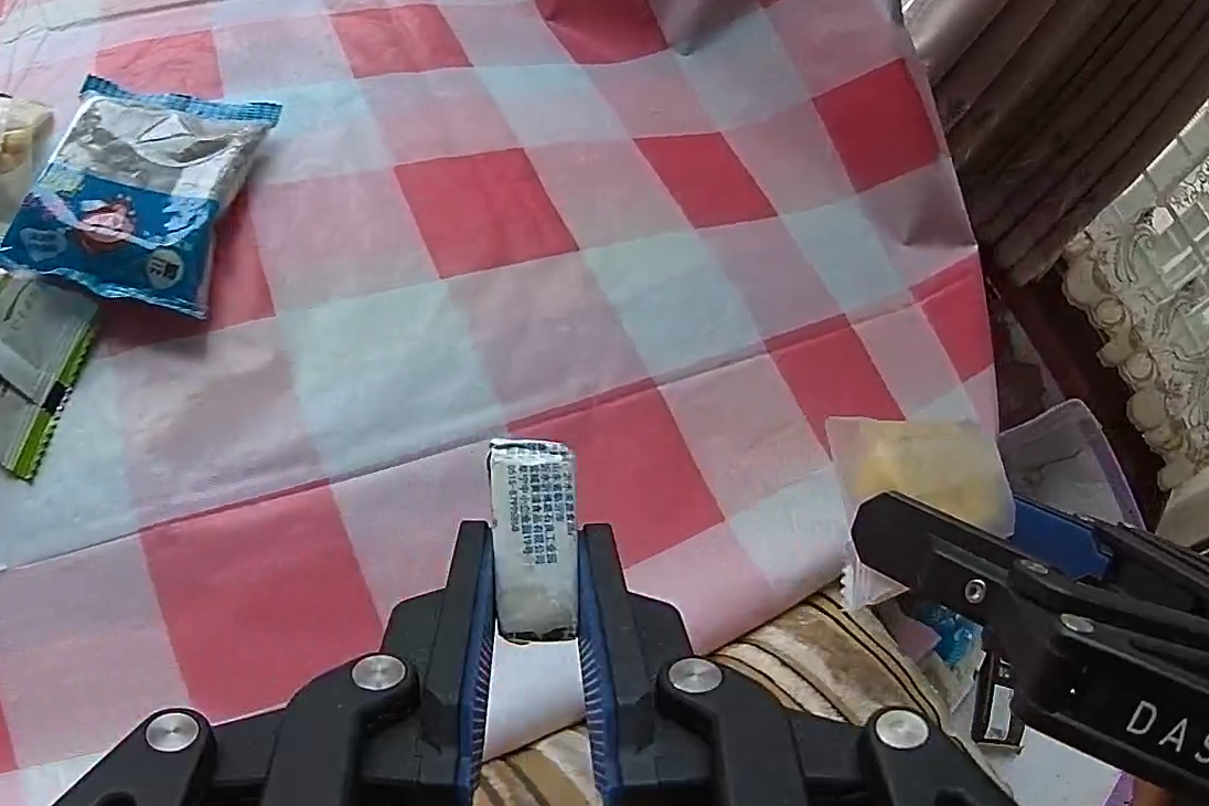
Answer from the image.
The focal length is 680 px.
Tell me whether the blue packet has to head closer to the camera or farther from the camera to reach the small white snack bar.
closer

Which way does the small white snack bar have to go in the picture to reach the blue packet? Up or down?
up

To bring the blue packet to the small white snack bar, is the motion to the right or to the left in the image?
right

